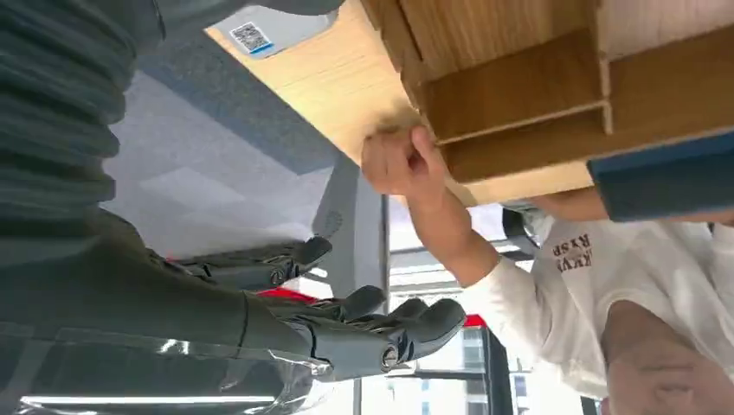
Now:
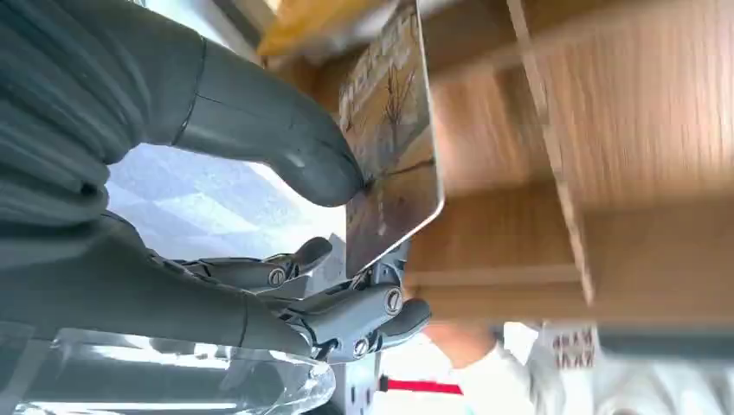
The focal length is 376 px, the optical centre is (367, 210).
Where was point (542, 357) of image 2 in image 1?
[544, 267]
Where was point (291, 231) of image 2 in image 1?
[282, 196]
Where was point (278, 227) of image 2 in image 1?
[268, 194]
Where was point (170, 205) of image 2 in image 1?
[155, 185]
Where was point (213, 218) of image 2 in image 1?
[201, 193]
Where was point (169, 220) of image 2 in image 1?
[156, 202]
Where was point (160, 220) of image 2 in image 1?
[147, 202]
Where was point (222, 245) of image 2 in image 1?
[214, 220]
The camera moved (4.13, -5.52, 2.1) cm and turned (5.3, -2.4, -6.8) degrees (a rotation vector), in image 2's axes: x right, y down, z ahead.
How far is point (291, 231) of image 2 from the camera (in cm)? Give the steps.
Same point in image 1: (282, 196)
Lens distortion: small
Without the rotation = (282, 196) rotated by (-5.3, 2.4, 6.8) degrees = (299, 222)
Disparity in y = 222 - 231 = -9 px, too small to triangulate
Depth by eye ≈ 234.4 cm
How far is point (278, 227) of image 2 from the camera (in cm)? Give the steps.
Same point in image 1: (268, 194)
Lens distortion: small
Without the rotation = (268, 194) rotated by (-5.3, 2.4, 6.8) degrees = (285, 218)
Disparity in y = 218 - 227 = -9 px, too small to triangulate
Depth by eye ≈ 234.1 cm
